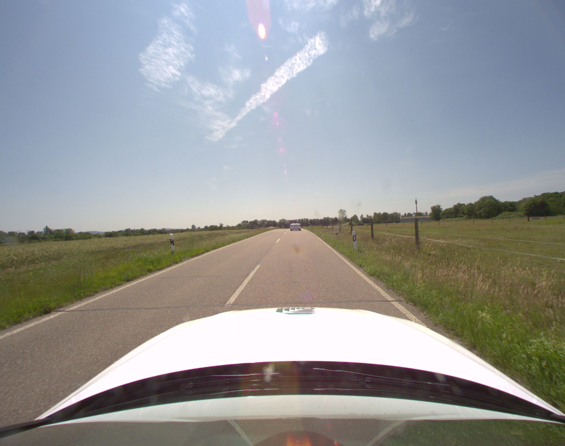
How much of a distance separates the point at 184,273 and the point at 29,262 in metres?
9.14

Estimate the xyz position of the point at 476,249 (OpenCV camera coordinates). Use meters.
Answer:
(7.24, 0.97, 8.51)

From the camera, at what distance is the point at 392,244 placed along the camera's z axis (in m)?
10.3

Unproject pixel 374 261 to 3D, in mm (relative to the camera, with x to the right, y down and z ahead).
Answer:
(2699, 1120, 6800)

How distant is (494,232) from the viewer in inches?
525

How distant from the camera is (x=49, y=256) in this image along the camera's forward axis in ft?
39.3

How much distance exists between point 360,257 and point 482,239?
7.35m

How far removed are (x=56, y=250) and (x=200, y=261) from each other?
8.79 metres

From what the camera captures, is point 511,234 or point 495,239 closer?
point 495,239

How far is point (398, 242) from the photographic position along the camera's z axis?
10.0 metres

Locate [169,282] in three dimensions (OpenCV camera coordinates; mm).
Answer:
(-2888, 1507, 6185)

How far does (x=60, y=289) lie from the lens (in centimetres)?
542

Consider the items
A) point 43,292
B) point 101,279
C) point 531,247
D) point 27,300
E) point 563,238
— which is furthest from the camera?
point 563,238

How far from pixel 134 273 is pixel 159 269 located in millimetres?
1041

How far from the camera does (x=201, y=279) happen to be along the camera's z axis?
627 centimetres

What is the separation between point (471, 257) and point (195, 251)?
10.4 meters

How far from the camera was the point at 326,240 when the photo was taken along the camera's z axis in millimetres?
15775

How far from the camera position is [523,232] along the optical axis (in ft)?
40.2

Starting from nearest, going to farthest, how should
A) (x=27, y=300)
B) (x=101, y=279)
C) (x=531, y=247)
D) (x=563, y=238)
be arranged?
(x=27, y=300)
(x=101, y=279)
(x=531, y=247)
(x=563, y=238)

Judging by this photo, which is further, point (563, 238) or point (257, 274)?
point (563, 238)

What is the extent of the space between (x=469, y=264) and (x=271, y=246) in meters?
9.23

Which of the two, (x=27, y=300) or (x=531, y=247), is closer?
(x=27, y=300)

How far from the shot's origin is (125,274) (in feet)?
22.5
